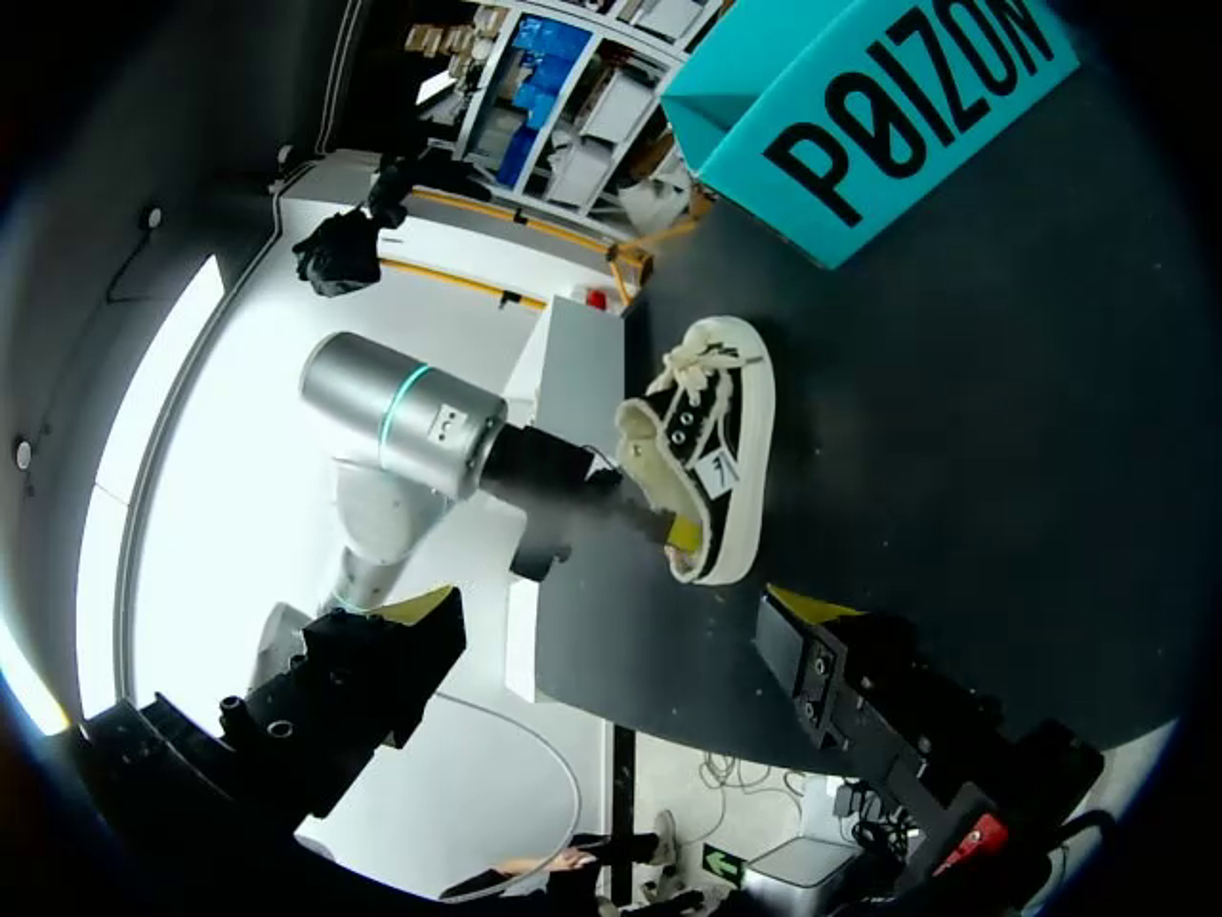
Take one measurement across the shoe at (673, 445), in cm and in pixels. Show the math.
True span ~ 13.3 cm
Endpoints: (620, 439), (766, 456)
Span in pixels = sqrt((766 - 620)**2 + (456 - 439)**2) = 147 px
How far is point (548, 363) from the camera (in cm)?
59.5
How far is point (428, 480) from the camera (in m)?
0.30
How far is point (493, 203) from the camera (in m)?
2.02
